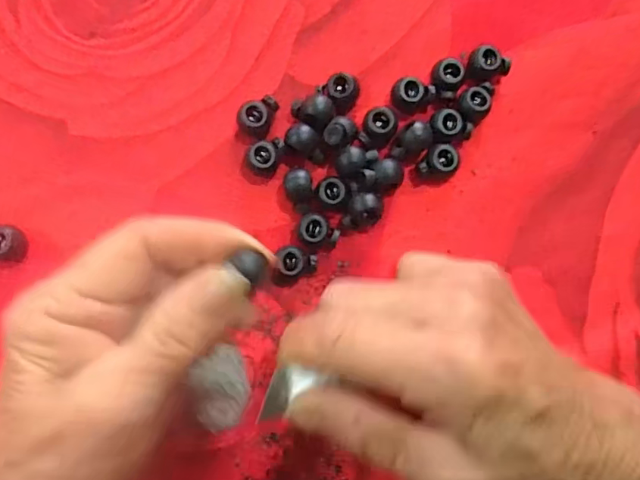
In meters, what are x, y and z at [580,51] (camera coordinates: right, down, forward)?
(0.127, -0.092, 0.239)

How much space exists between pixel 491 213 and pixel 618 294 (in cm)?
7.1

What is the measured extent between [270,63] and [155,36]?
5.3cm

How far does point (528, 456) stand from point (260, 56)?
19.5 cm

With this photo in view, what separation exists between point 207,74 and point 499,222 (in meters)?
0.150

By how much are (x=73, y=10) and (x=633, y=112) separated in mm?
266

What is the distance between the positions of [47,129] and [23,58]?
3.3 centimetres

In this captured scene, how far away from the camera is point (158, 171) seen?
0.224 metres

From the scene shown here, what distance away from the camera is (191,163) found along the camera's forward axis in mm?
226

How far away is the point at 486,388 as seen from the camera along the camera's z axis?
0.467 feet

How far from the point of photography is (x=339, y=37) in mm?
233

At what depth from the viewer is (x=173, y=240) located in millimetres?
165

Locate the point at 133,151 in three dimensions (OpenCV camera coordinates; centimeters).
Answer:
(-8.2, -3.9, 22.3)

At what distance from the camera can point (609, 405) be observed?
0.545 feet

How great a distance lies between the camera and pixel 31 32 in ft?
0.732

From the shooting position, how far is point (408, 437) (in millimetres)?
162

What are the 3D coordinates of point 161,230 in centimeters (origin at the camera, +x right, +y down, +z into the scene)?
(-5.2, -0.3, 16.5)

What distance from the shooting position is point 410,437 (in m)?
0.162
